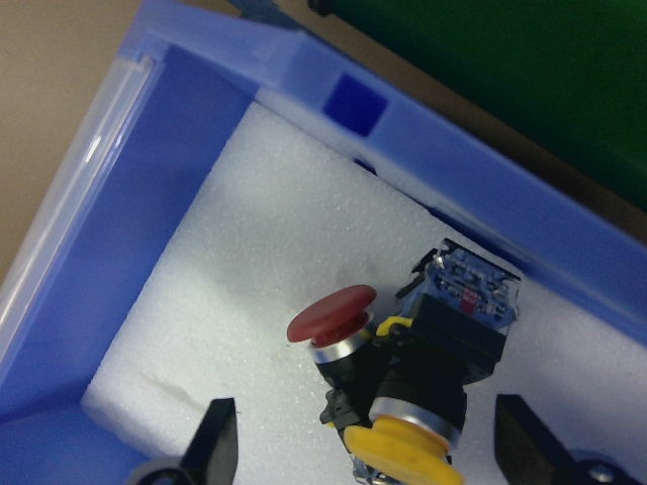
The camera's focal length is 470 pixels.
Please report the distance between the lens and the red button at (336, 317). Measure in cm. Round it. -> 17 cm
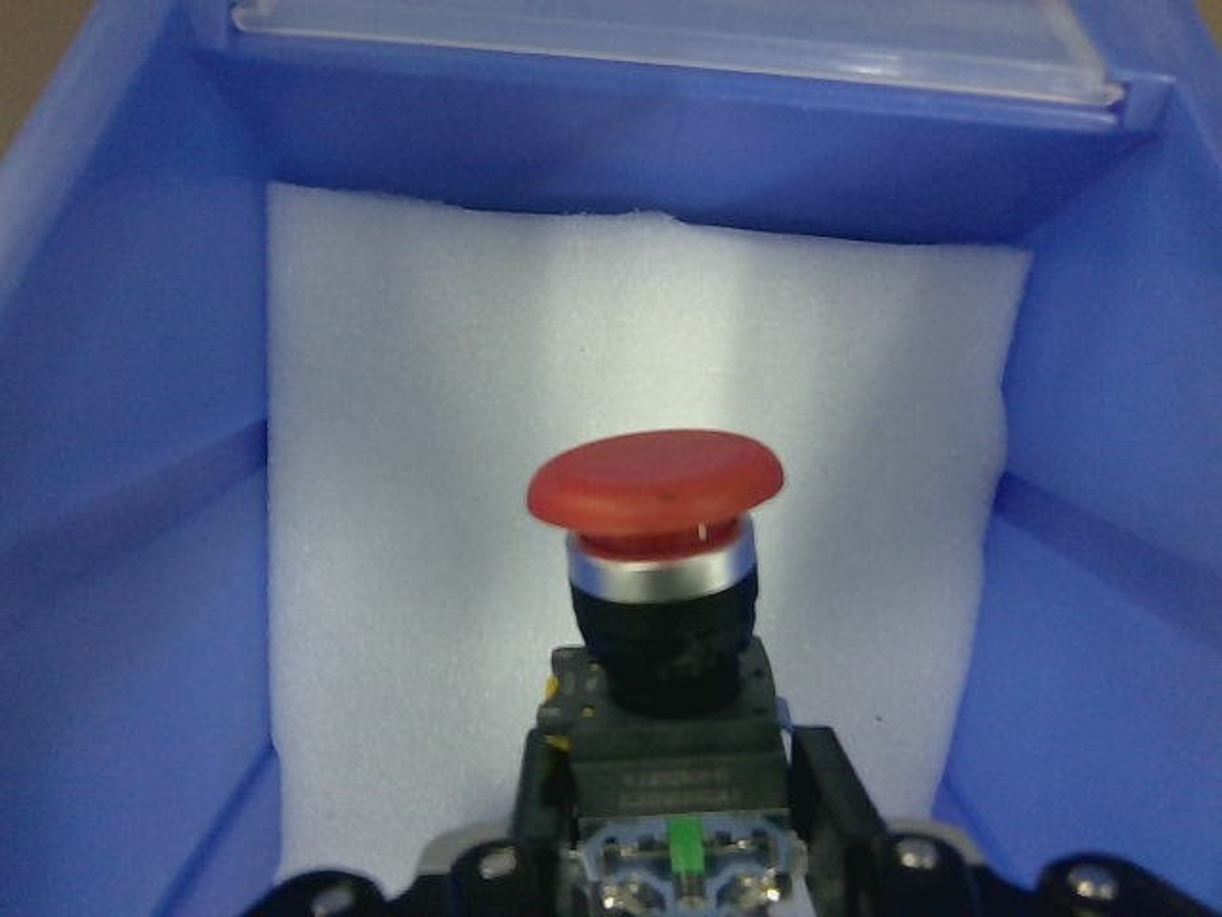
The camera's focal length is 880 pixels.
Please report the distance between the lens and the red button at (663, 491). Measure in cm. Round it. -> 13 cm
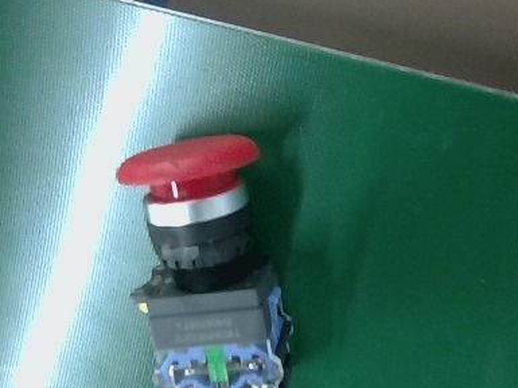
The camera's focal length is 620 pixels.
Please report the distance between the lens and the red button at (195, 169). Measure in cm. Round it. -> 16 cm
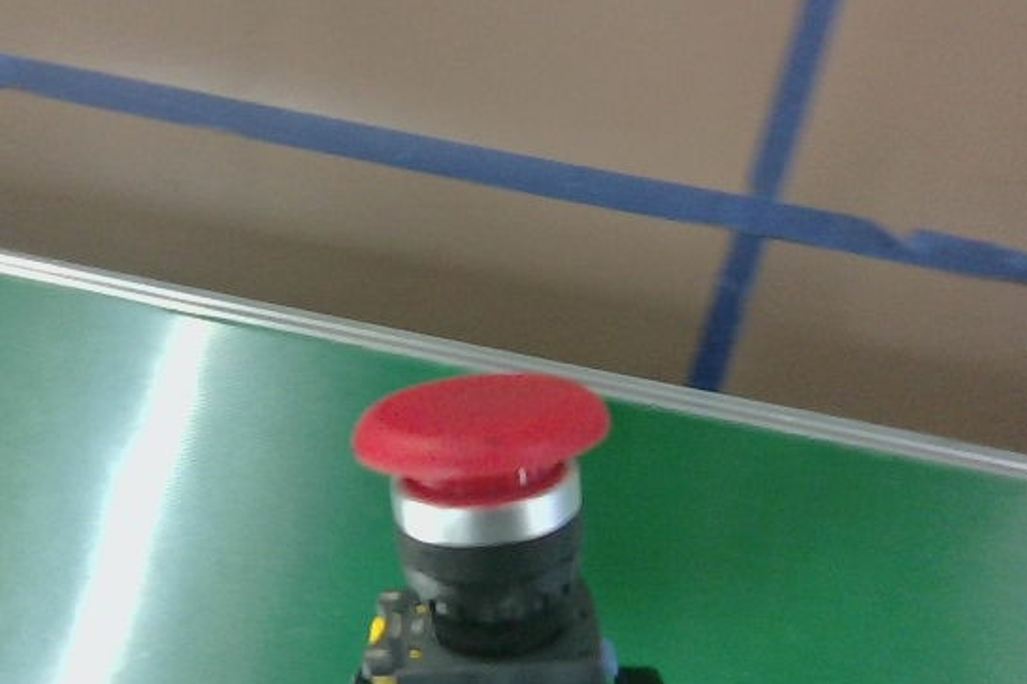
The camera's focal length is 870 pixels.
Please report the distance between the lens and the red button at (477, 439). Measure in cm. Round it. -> 13 cm
